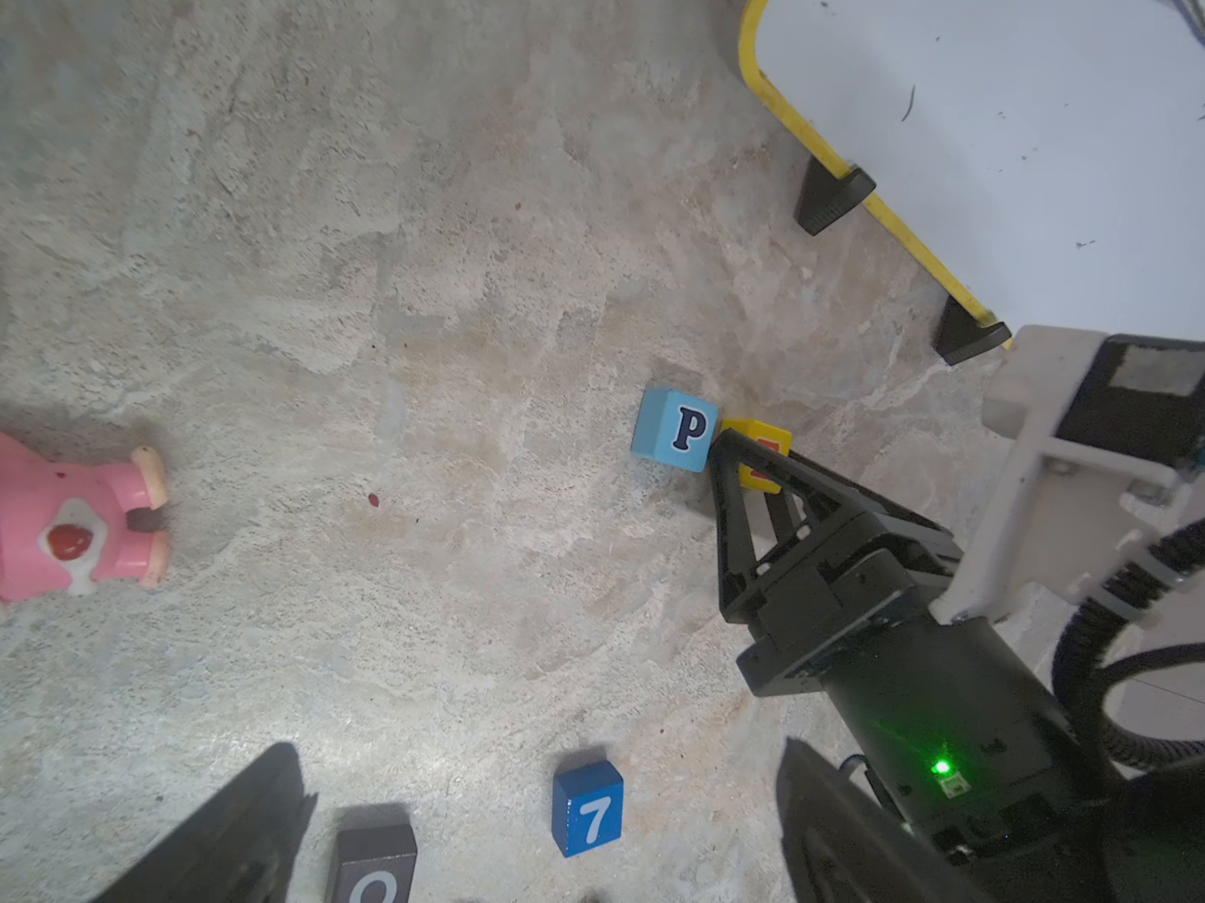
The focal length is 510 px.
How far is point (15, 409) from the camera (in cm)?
14.2
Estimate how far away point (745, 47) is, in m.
0.192
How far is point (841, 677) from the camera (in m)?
0.183
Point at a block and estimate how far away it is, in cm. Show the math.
Position in the image: (587, 789)
Edges: (553, 809), (621, 809)
Apparent span = 621 - 553 = 68 px
True span ~ 3.2 cm
Depth = focal length * true span / apparent span = 510 * 3.2 / 68 = 24.0 cm
